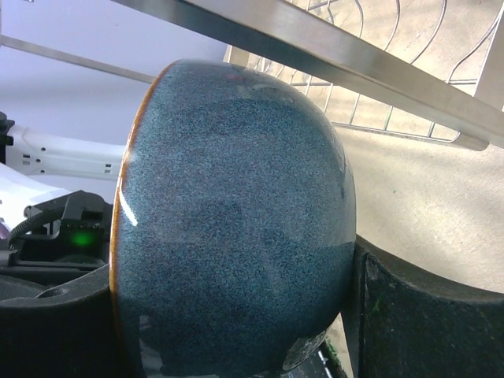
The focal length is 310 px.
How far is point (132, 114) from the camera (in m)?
0.769
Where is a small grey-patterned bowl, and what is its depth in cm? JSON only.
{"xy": [231, 250], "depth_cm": 8.0}
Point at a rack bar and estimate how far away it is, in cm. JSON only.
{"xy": [276, 31], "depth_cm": 7.6}
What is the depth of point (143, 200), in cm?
7.6
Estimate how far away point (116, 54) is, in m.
0.663
